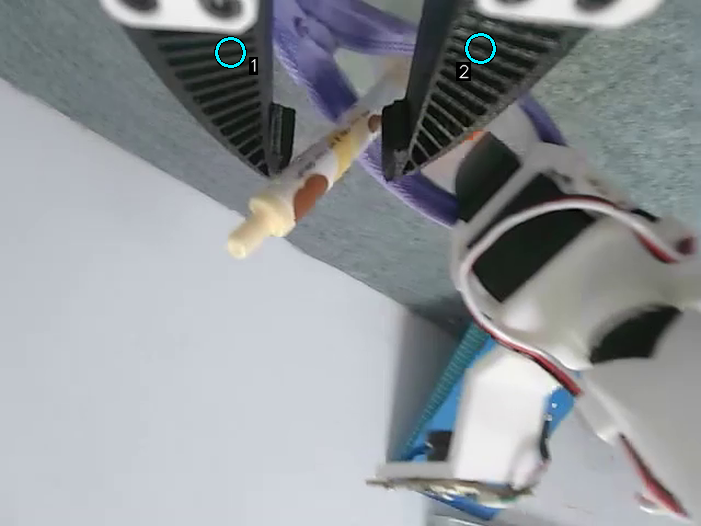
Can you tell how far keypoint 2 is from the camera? 3.2 inches
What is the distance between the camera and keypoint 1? 3.3 inches
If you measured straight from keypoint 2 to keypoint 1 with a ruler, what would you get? 1.6 inches
